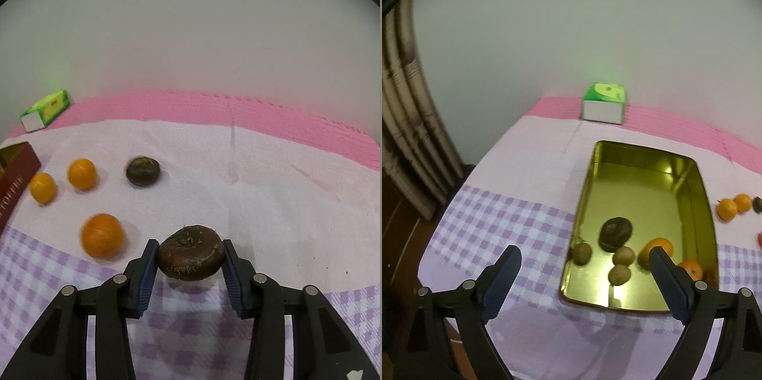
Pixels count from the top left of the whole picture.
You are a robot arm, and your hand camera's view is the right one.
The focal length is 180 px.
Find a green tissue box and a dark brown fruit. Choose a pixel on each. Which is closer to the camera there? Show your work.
Green tissue box: at (603, 102), depth ≈ 35.5 cm
Dark brown fruit: at (616, 230), depth ≈ 20.5 cm
Comparison: 20.5 < 35.5
Answer: dark brown fruit
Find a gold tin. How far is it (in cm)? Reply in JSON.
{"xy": [641, 150], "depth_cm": 27.3}
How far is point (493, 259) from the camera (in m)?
0.209
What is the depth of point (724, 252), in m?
0.208
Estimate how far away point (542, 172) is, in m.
0.297
